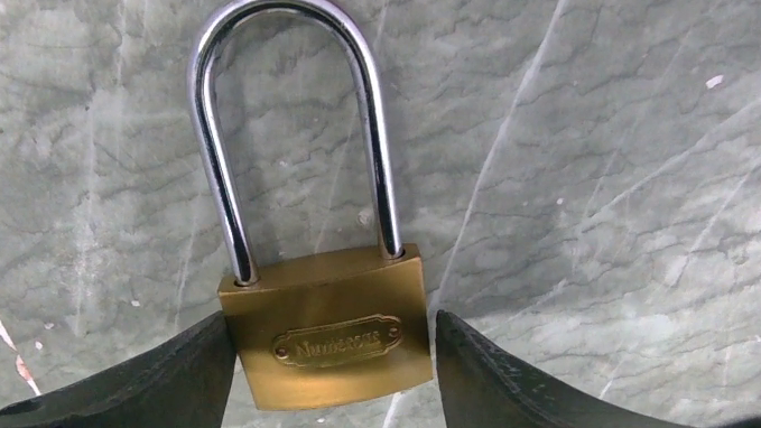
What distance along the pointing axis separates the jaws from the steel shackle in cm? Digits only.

3.5

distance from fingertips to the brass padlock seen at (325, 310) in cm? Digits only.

1.6

